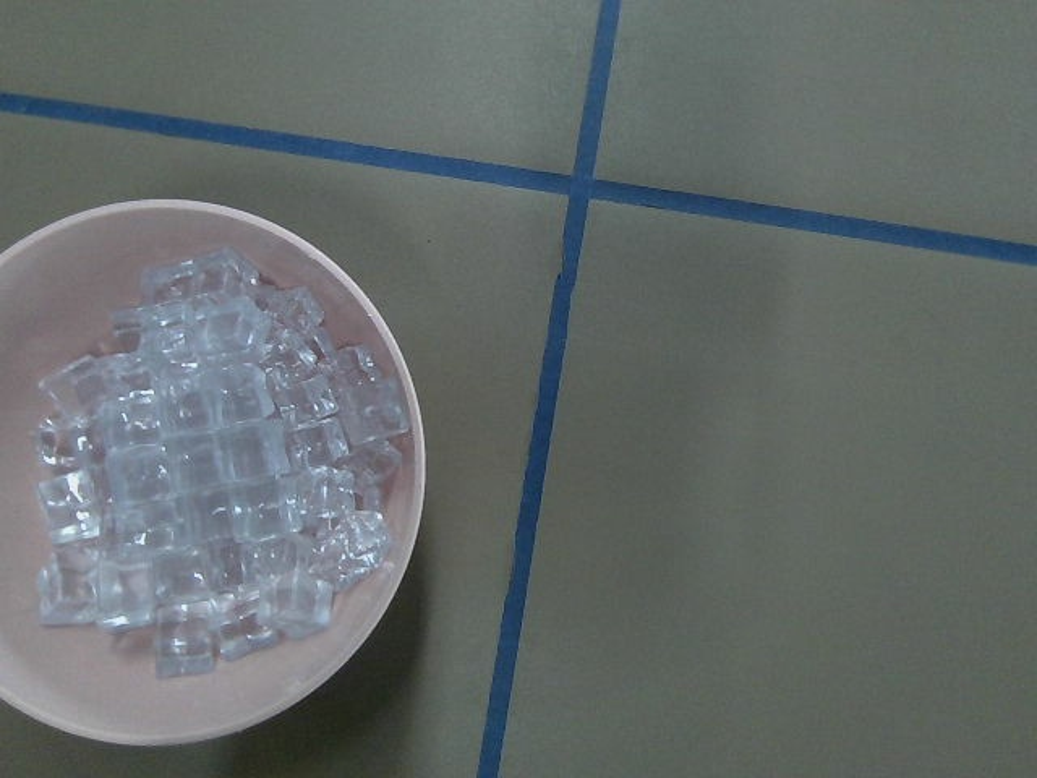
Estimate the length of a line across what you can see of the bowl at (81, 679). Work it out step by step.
Real size ≈ 19.6 cm
Edge pixels: (212, 205), (212, 736)
Size in the image = 736 − 205 = 531 px
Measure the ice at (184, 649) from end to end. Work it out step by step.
Real size ≈ 2.9 cm
Edge pixels: (181, 603), (186, 674)
Size in the image = √((186 − 181)² + (674 − 603)²) = 71 px
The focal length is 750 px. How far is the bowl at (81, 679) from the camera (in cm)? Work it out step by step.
Depth = focal length × real size ÷ size in the image = 750 × 19.6 ÷ 531 = 27.7 cm
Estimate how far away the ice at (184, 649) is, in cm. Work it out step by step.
Depth = focal length × real size ÷ size in the image = 750 × 2.9 ÷ 71 = 30.6 cm
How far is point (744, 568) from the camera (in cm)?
36.8
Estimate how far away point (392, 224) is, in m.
0.379
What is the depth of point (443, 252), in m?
0.378
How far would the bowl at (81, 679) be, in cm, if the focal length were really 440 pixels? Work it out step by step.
Depth = focal length × real size ÷ size in the image = 440 × 19.6 ÷ 531 = 16.2 cm
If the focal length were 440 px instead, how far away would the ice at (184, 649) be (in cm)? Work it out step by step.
Depth = focal length × real size ÷ size in the image = 440 × 2.9 ÷ 71 = 18.0 cm
